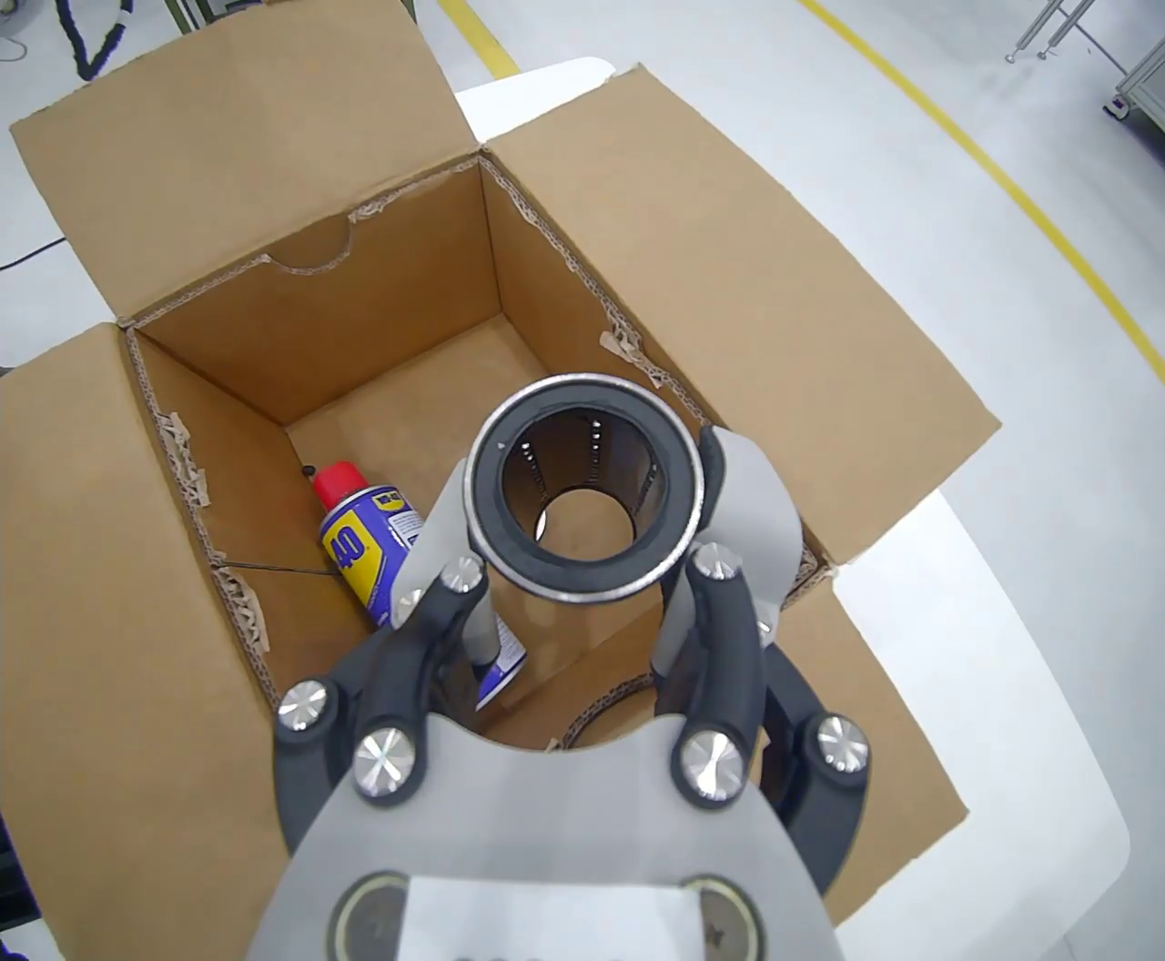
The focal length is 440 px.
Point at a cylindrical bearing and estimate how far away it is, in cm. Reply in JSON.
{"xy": [572, 431], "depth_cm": 11.1}
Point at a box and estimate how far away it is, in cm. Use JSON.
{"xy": [321, 275], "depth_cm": 26.7}
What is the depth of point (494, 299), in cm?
38.2
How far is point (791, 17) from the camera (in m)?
1.680
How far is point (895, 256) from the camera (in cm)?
131.8
